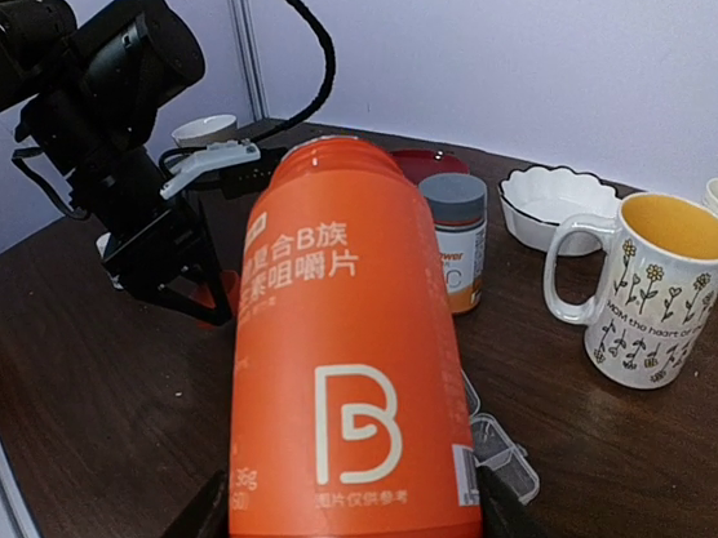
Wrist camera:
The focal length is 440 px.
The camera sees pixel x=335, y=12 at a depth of 0.703 m.
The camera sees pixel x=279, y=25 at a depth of 0.796 m.
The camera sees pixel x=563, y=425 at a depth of 0.261 m.
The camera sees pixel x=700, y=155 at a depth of 0.455 m.
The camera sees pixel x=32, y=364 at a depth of 0.346 m.
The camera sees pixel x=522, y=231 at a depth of 0.414 m.
